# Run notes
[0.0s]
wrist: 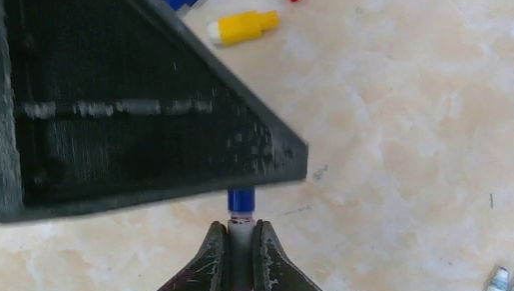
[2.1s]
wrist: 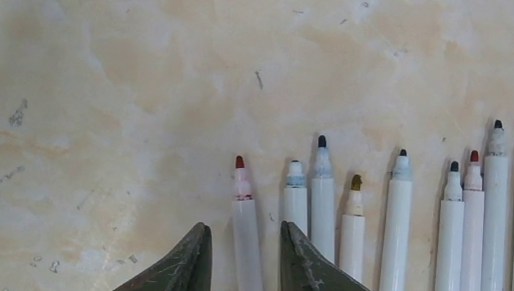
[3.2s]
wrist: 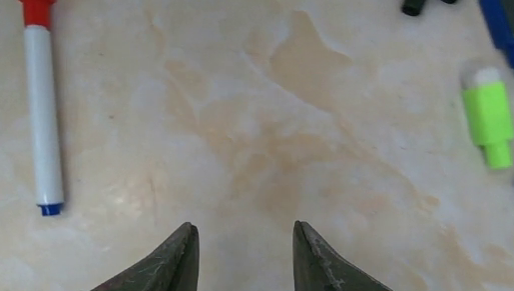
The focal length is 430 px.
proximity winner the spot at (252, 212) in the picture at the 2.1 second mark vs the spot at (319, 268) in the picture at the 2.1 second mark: The spot at (319, 268) in the picture at the 2.1 second mark.
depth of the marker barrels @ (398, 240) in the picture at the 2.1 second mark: 17.2 cm.
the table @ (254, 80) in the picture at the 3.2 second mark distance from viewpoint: 17.8 cm.
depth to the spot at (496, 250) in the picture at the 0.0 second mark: 21.9 cm.
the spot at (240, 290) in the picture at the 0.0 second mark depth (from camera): 11.9 cm.
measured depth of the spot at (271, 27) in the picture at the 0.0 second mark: 26.0 cm.
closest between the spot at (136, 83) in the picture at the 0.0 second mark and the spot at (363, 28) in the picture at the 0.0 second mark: The spot at (136, 83) in the picture at the 0.0 second mark.
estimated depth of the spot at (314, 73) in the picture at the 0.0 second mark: 25.1 cm.
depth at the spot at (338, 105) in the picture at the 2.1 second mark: 17.9 cm.
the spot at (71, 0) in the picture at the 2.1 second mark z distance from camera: 16.5 cm.
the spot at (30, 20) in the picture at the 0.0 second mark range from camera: 9.6 cm.
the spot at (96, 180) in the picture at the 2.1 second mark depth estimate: 16.1 cm.
